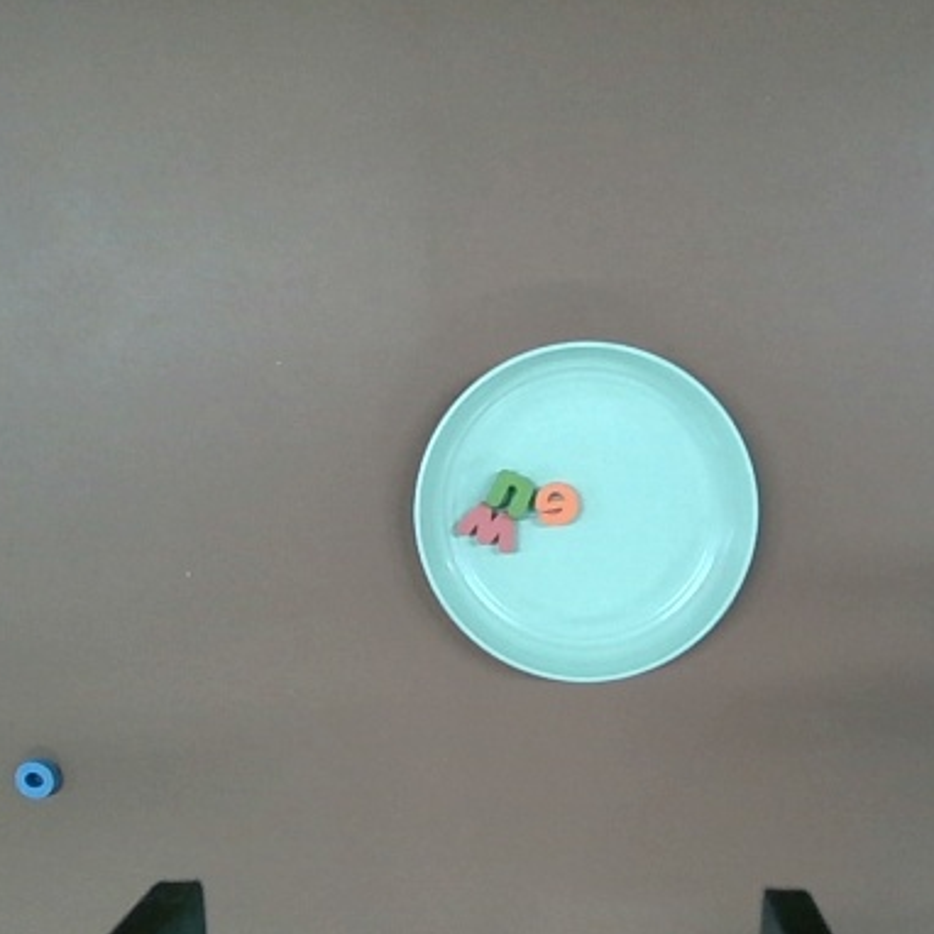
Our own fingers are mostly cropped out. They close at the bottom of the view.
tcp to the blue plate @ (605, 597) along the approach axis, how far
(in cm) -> 41.6 centimeters or so.
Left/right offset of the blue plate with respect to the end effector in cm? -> Maybe 4.6 centimeters to the right.
